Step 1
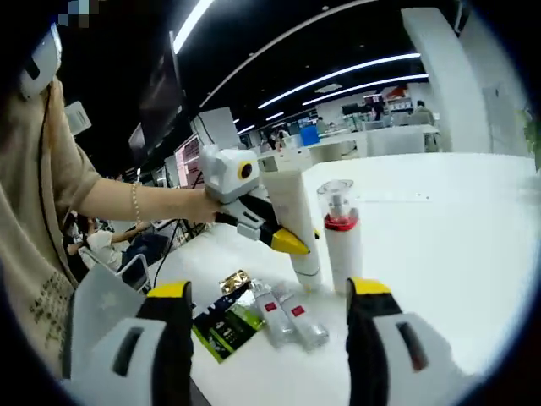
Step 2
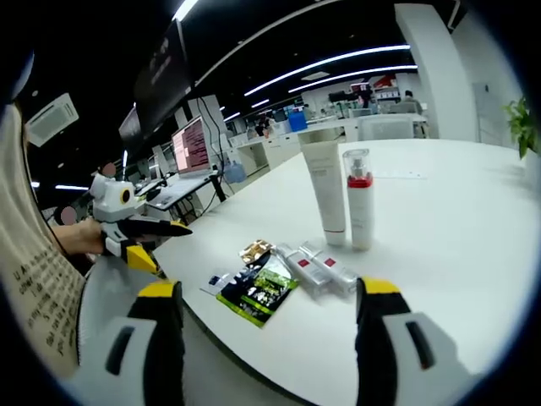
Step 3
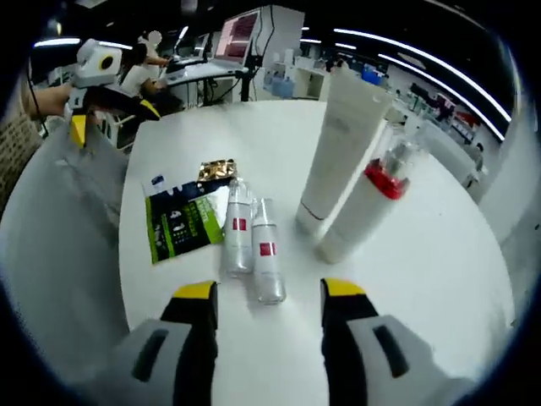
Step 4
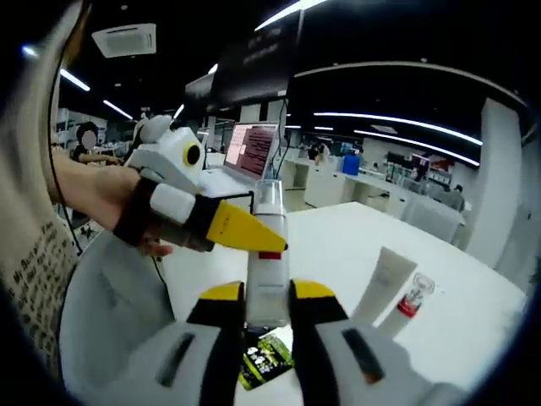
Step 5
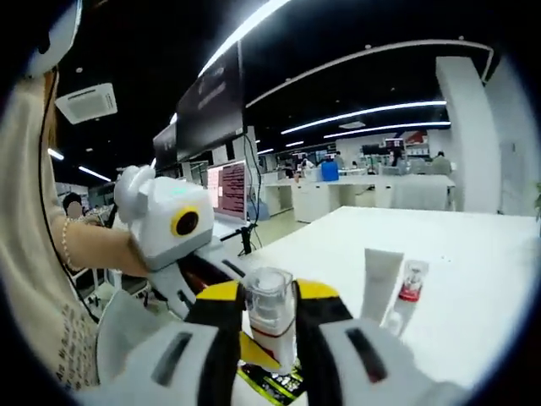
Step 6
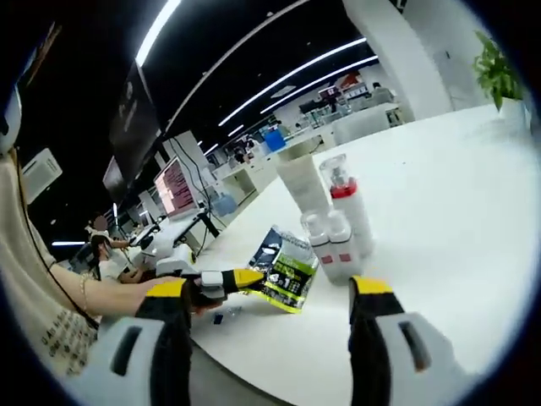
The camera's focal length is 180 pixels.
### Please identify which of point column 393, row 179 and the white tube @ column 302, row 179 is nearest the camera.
white tube @ column 302, row 179

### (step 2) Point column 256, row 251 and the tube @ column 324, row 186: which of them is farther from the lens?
point column 256, row 251

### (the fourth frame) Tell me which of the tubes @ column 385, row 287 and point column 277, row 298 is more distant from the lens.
tubes @ column 385, row 287

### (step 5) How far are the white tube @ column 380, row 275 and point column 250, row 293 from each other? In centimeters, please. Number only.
20.2

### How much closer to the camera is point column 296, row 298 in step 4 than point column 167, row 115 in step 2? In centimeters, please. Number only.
47.2

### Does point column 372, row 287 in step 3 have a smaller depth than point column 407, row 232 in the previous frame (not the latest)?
yes

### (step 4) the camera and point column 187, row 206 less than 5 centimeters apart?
no

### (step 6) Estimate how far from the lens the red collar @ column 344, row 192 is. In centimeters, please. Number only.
22.1

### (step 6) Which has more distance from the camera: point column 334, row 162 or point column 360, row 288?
point column 334, row 162

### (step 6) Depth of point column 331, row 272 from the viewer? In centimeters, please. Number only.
23.9

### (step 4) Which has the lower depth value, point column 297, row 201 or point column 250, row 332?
point column 250, row 332

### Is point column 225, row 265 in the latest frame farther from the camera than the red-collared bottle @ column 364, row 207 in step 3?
yes

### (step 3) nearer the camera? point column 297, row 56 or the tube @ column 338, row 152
tube @ column 338, row 152

